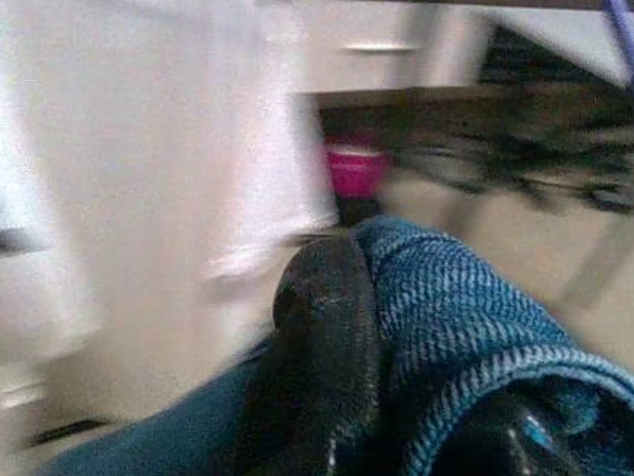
Question: What is the depth value of the surface at [209, 324]? Don't use digits.
Answer: twenty-five inches

Question: Could you tell me how far apart the surface at [239, 156] and the surface at [209, 324] really are? Don't use digits.
Answer: eight inches

Question: Give the depth of the surface at [285, 191] relative to the camera. Don't use digits.
Answer: twenty-one inches

Question: Tell me the distance from the viewpoint to the surface at [99, 32]. Don't use digits.
Answer: eighteen inches

Question: which one is more distant the surface at [472, 417] or the surface at [239, 156]
Answer: the surface at [239, 156]

Question: What distance separates the surface at [161, 167] from the camera? Don't use digits.
Answer: twenty-one inches

Question: Camera-to-surface at [149, 39] range? Don't use digits.
Answer: eighteen inches

Question: how far away is the surface at [472, 417] from the surface at [99, 32]
Don't use digits.
Answer: nineteen inches

